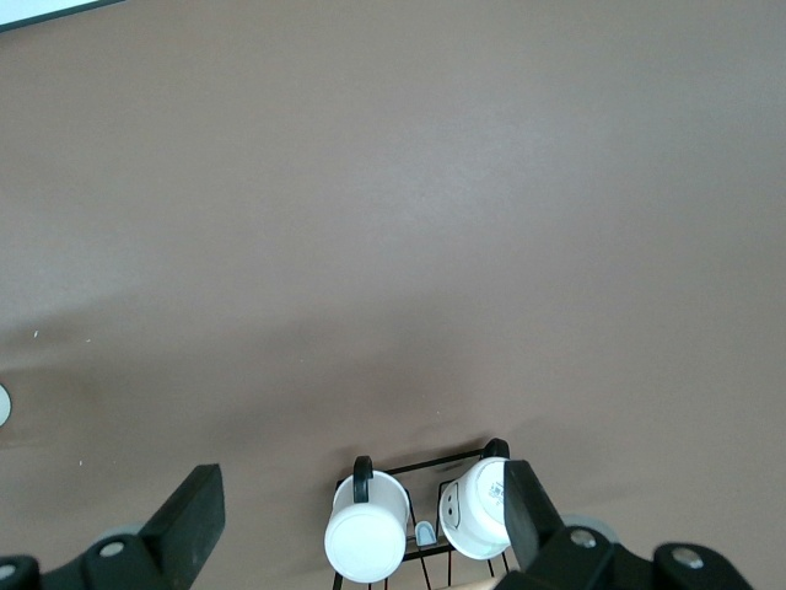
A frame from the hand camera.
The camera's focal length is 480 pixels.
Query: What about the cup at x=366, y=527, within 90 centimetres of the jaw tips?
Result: Yes
